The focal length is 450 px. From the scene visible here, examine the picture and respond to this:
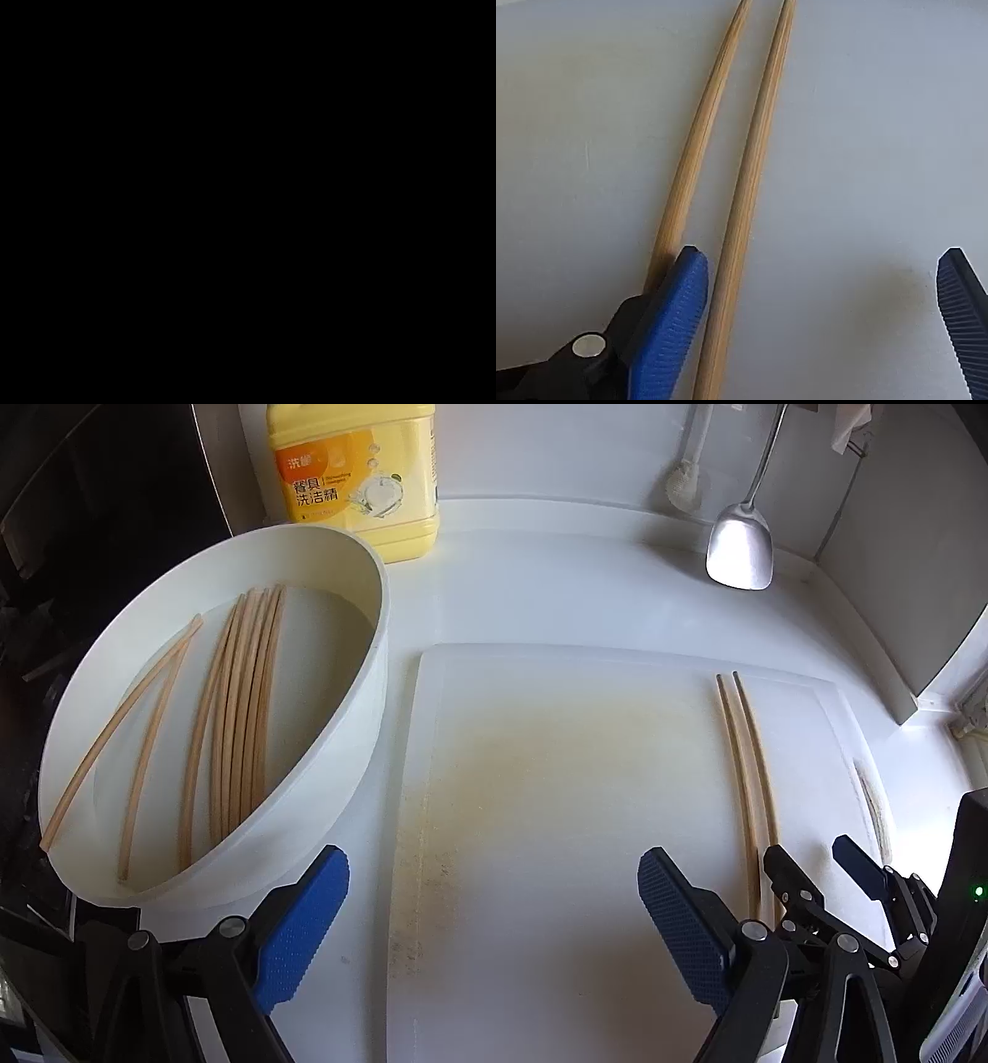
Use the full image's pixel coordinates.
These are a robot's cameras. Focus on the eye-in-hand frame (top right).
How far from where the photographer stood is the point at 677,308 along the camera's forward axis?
0.334 feet

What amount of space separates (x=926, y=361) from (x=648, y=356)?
0.075 metres

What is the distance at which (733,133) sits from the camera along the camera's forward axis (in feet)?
0.515

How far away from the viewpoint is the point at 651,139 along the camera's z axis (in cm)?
16.0

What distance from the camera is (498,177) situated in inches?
6.34

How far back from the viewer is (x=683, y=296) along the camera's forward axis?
4.17 inches

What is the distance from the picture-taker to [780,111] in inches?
6.30

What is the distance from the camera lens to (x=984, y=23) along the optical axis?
0.579ft

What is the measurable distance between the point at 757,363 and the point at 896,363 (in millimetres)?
38

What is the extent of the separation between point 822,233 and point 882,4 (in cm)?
12.0

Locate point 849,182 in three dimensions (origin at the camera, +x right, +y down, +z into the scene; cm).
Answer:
(3.5, -0.5, 14.2)

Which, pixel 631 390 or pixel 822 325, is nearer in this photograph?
pixel 631 390

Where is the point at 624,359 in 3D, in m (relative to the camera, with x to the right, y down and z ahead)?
(-0.023, 0.030, 0.080)

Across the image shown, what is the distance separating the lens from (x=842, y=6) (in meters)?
0.189

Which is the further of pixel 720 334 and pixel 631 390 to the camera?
pixel 720 334

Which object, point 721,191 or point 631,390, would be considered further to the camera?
point 721,191

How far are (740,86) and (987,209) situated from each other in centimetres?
10.0
